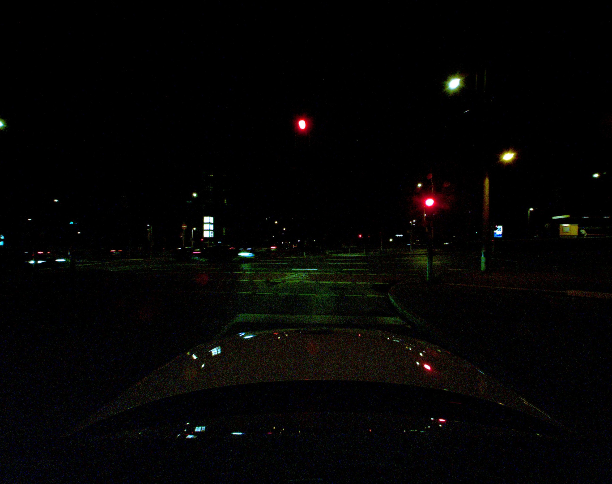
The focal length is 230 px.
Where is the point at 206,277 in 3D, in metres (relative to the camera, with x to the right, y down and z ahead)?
(-4.62, 1.63, 10.21)

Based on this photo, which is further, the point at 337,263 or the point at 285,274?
the point at 337,263

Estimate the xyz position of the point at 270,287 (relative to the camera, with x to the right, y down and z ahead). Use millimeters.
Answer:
(-1373, 1629, 7984)

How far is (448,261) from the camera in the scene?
16.8 meters

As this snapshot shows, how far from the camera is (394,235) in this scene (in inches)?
2444

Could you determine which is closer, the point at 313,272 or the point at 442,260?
the point at 313,272

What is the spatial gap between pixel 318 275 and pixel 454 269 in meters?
8.03

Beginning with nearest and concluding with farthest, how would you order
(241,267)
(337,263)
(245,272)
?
(245,272) < (241,267) < (337,263)

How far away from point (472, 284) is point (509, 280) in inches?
62.5

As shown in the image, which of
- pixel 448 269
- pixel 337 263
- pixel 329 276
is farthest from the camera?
pixel 337 263

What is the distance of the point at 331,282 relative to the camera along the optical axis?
901 cm

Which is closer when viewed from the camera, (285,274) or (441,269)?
(285,274)

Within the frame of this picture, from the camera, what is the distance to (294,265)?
1586 cm

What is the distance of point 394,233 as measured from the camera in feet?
204

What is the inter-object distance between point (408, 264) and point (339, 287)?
31.3 ft

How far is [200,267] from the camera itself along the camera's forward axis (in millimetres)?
15294

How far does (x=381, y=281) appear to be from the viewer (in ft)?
30.7

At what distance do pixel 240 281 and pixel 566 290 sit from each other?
10.4 metres

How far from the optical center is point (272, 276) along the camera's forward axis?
10401 mm

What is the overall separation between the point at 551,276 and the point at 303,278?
31.4 feet

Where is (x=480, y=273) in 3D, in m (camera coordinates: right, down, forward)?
(7.61, 1.45, 10.26)

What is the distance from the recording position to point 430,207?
852cm

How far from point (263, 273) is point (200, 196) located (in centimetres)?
5694
